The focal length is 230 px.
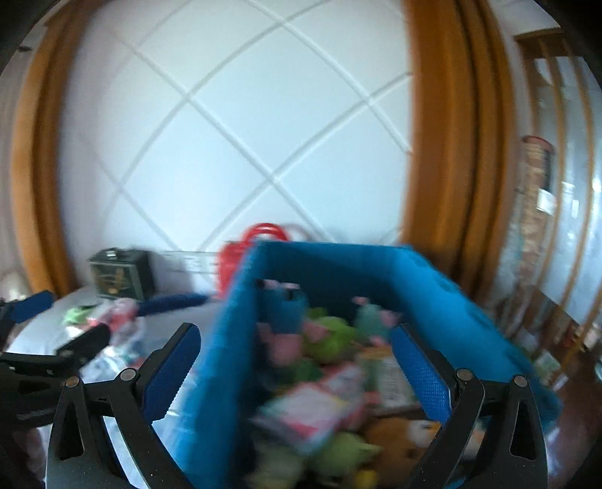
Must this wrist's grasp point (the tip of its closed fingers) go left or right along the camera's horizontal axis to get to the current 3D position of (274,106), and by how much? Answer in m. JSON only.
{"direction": "left", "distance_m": 0.077}

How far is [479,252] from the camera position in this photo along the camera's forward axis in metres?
0.675

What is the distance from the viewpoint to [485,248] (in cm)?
68.9

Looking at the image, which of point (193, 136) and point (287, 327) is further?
point (193, 136)

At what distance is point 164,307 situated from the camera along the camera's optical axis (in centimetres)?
66.7

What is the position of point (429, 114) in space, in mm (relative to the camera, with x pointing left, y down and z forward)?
(-387, -413, 513)

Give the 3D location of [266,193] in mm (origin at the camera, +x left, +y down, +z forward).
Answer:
(101, -190, 705)

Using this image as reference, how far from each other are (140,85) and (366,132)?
27.05 inches

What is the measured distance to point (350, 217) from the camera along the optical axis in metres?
0.744

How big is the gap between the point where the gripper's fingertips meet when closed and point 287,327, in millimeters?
329

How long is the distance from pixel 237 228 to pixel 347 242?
1.211 feet

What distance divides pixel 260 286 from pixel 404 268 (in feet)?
1.132

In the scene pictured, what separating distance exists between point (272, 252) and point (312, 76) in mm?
565

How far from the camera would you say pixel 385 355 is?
37.3 cm

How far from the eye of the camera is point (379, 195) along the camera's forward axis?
723mm

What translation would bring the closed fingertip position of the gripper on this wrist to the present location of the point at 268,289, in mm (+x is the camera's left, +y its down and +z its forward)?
(59, 30, 308)

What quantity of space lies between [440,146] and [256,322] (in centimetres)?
69.9

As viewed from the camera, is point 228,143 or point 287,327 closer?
point 287,327

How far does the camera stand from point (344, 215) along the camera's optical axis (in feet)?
2.432

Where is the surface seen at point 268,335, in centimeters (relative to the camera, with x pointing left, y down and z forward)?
(5.9, 15.9, 43.2)

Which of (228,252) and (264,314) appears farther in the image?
(228,252)

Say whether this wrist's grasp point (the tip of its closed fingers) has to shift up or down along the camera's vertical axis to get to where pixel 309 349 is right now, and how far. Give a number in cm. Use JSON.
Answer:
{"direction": "down", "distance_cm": 16.1}

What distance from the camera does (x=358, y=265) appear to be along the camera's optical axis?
0.603 meters

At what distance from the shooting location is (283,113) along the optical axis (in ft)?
2.017

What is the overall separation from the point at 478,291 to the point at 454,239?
0.328 m
